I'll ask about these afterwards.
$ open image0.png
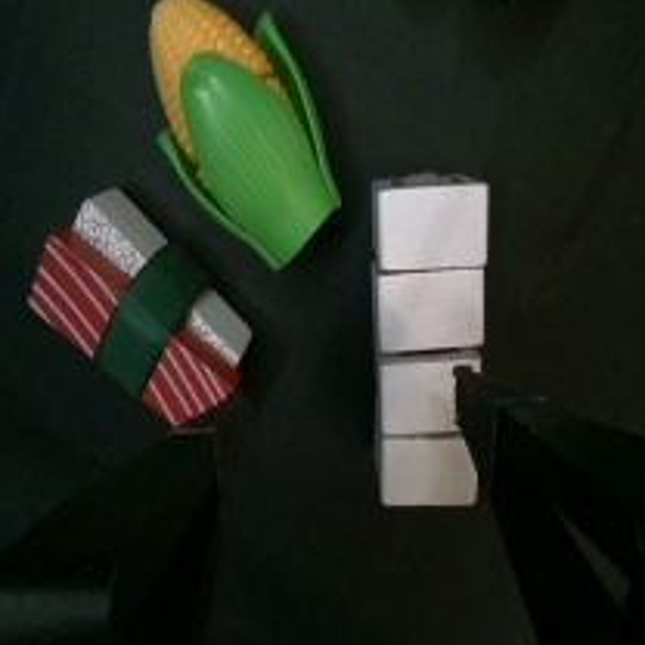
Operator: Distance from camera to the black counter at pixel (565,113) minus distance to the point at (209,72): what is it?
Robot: 4.0 cm.
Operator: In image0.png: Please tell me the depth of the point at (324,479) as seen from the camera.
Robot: About 22.1 cm.
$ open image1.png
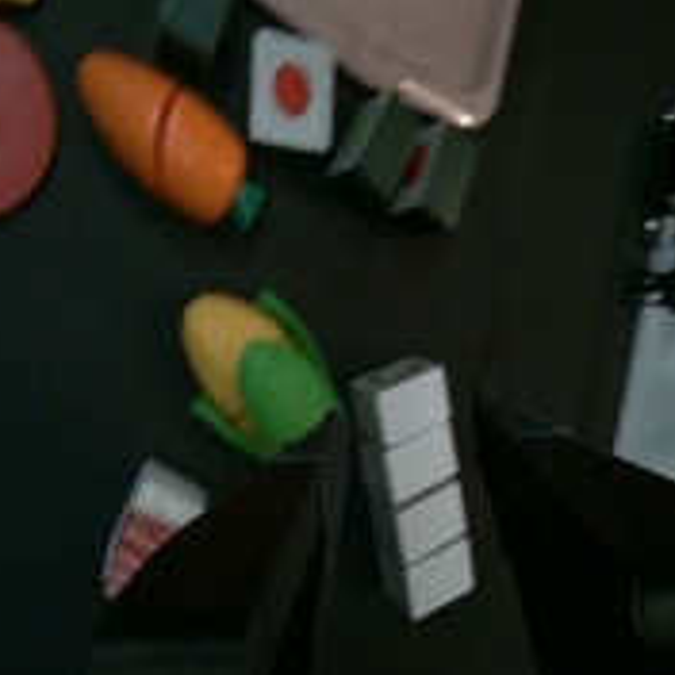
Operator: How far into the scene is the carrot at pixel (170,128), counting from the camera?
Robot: The camera is 23.8 cm from the carrot at pixel (170,128).
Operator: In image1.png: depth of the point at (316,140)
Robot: About 27.4 cm.
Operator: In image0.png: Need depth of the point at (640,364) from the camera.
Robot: Roughly 20.7 cm.
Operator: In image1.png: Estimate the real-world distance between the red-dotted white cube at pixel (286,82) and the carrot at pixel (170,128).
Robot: ~5.7 cm
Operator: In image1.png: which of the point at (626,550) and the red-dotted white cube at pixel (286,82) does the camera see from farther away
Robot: I think the red-dotted white cube at pixel (286,82).
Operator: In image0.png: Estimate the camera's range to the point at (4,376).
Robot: Somewhere near 21.2 cm.
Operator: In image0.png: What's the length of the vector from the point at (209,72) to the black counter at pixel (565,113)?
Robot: The distance is about 13.6 cm.
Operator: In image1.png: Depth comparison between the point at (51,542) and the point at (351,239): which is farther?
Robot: My answer is the point at (351,239).
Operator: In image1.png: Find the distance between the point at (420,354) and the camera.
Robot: It's roughly 32.3 cm from the lens.
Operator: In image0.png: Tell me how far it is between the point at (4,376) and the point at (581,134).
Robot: Straight line: 25.4 cm.
